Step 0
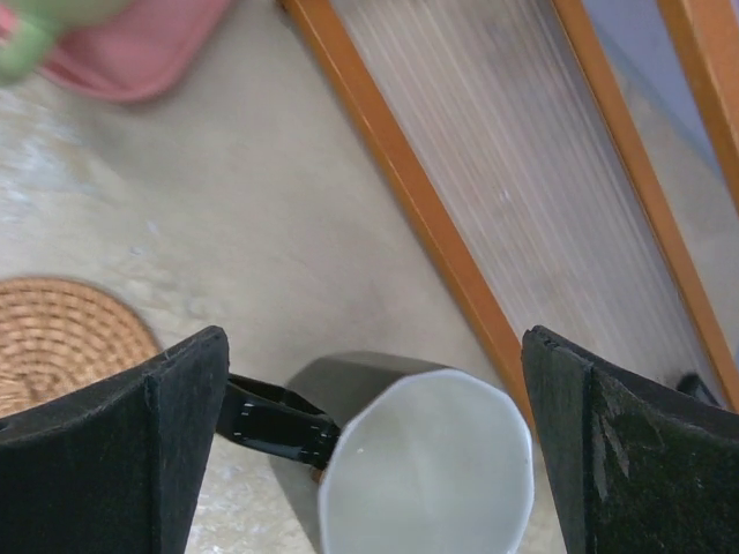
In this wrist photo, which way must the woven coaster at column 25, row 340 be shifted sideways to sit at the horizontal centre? right
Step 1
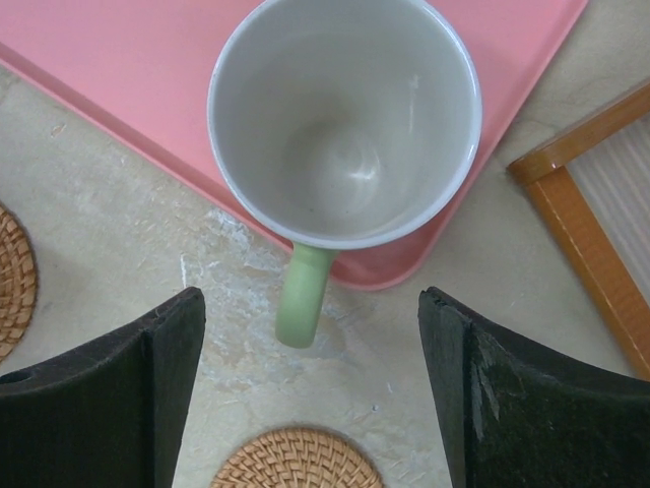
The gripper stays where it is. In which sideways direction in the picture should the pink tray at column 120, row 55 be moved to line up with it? right
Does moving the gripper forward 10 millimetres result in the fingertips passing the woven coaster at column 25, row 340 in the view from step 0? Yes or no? No.
